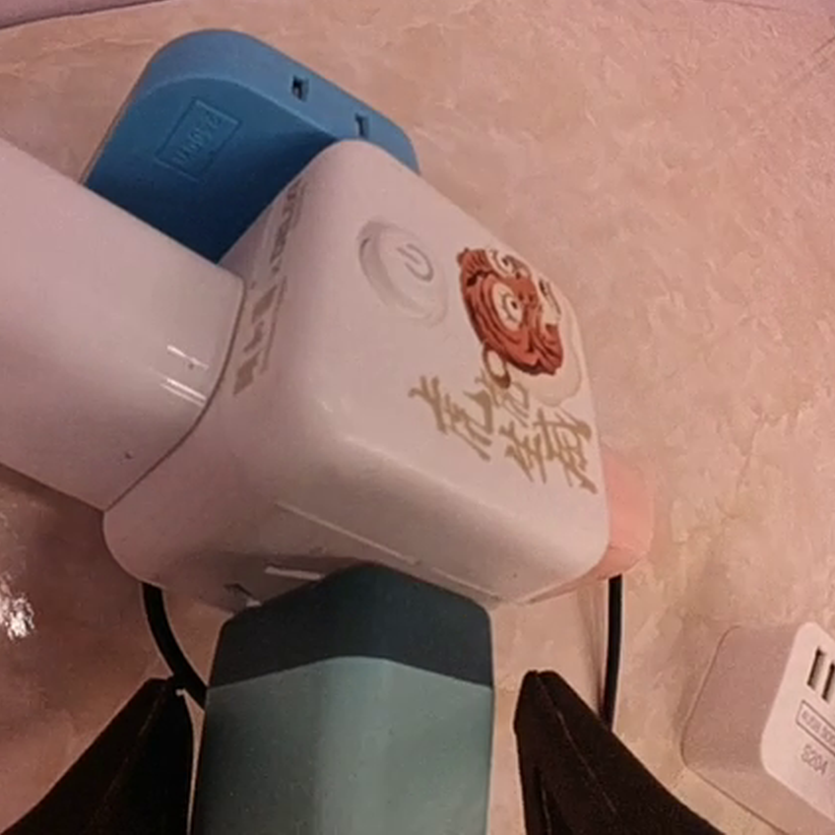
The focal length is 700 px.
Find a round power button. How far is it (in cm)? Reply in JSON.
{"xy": [400, 268], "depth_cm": 8.4}
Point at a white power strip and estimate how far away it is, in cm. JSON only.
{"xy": [794, 731], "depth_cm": 14.6}
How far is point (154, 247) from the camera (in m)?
0.08
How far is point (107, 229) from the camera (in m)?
0.08
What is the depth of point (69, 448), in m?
0.08
